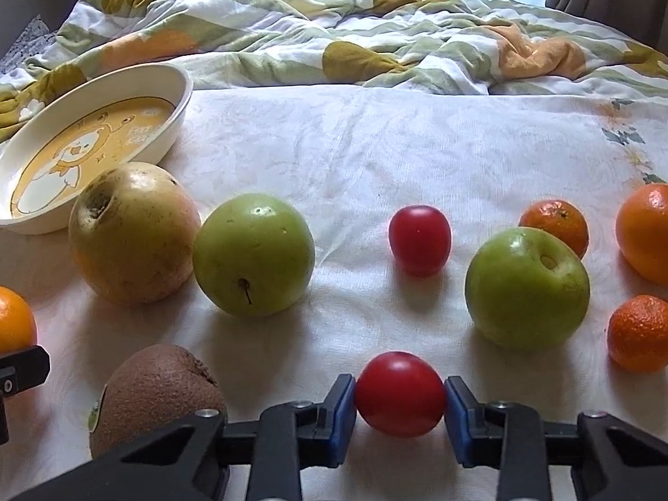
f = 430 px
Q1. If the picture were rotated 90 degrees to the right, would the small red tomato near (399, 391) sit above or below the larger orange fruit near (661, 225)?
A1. Above.

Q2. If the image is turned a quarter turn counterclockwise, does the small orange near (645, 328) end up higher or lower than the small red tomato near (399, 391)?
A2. Higher.

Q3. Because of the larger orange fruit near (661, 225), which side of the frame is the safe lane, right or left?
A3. Left.

